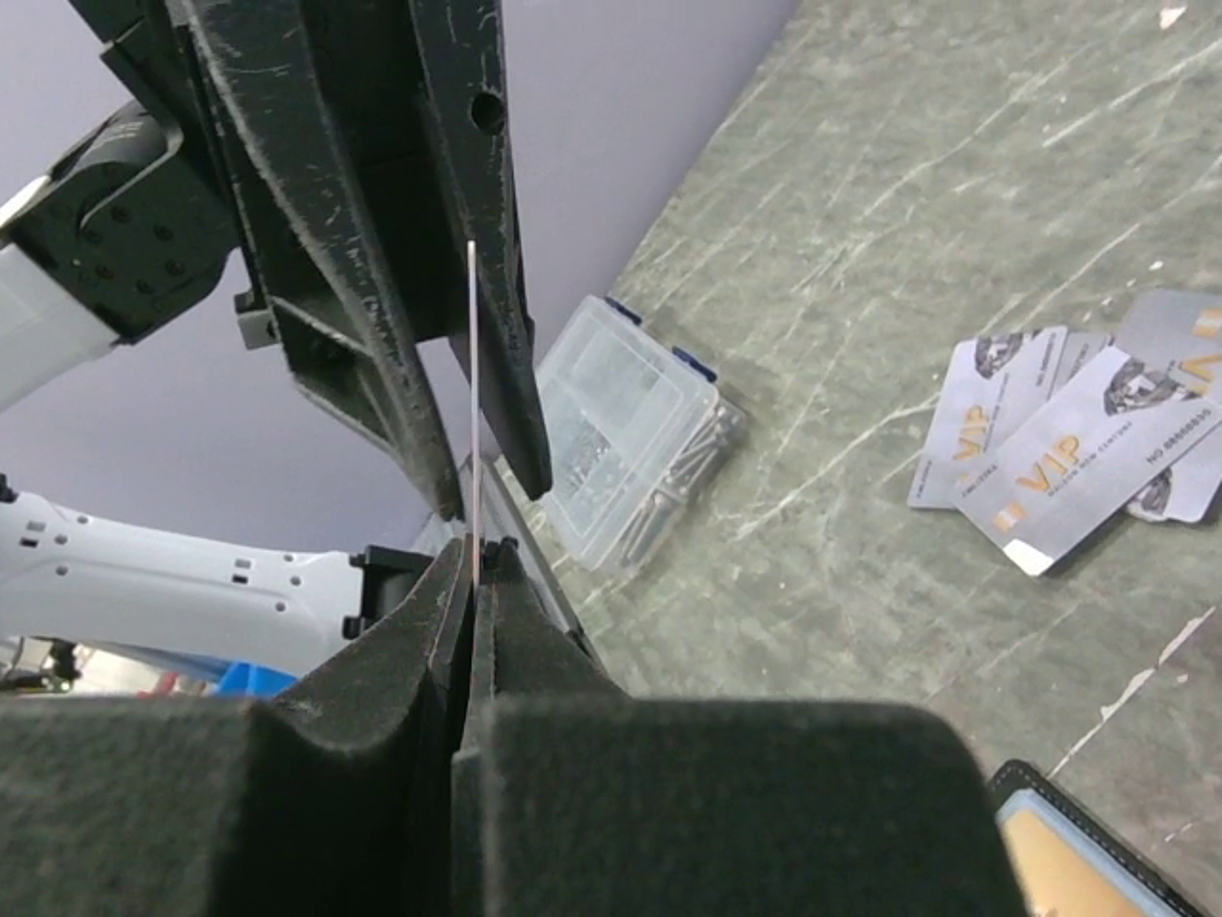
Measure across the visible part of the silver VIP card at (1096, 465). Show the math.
Actual size ≈ 4.9 cm
Endpoints: (1044, 408), (1127, 498)
Size in the image = √((1127 - 1044)² + (498 - 408)²) = 122 px
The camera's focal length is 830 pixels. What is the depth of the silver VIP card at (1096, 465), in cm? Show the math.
Distance = focal length · actual size / size in the image = 830 · 4.9 / 122 = 33.3 cm
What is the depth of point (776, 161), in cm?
58.8
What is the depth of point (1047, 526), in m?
0.318
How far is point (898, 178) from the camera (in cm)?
47.8
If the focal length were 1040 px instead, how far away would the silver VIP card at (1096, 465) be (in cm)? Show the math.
Distance = focal length · actual size / size in the image = 1040 · 4.9 / 122 = 41.8 cm
